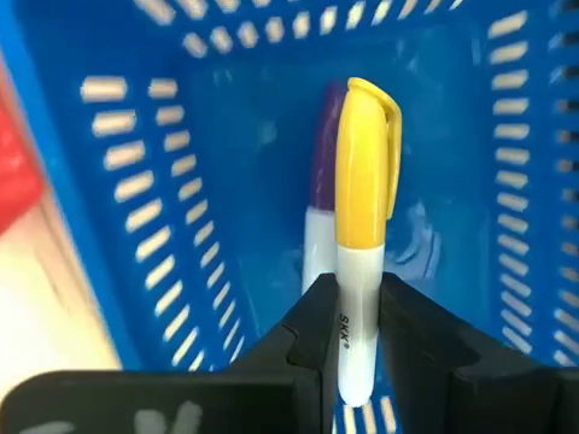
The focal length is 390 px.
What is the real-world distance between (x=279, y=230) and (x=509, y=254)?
7.5 centimetres

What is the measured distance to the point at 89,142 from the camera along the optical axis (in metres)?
0.08

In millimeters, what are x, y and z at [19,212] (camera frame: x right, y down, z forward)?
(-75, -1, 115)

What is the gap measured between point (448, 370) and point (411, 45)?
93mm

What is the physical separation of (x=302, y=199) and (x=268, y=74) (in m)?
0.04

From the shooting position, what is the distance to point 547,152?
9.3cm

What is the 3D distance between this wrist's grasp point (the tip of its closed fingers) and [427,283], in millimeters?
42

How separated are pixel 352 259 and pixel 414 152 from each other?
5.1cm

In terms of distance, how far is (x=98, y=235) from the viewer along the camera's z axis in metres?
0.08

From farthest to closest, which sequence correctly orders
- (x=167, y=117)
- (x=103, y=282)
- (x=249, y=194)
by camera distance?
(x=249, y=194)
(x=167, y=117)
(x=103, y=282)

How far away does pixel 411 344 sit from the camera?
7.4 centimetres

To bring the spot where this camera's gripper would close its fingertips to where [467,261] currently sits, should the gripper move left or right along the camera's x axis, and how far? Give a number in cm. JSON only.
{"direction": "right", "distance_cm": 4.4}

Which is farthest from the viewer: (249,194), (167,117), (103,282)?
(249,194)

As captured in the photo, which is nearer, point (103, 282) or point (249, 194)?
point (103, 282)

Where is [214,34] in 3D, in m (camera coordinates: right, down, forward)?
(-0.019, -0.045, 0.099)

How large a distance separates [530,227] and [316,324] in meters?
0.07

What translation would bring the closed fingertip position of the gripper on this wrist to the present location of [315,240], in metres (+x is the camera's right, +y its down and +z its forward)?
(-0.011, -0.012, 0.016)

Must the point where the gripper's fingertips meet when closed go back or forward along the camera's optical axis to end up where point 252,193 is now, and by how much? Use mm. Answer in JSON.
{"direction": "forward", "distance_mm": 21}

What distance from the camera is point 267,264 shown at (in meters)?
0.14

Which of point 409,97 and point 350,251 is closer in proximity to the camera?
point 350,251

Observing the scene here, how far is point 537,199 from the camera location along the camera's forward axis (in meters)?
0.10

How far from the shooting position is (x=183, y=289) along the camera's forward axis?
0.10m

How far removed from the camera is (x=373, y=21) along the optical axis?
0.10 metres

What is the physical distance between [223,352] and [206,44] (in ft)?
0.29

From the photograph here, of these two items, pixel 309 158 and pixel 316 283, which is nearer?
pixel 316 283

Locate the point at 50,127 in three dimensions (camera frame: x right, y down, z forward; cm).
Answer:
(-4.1, -1.5, 7.0)

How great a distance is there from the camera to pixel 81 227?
0.08 metres
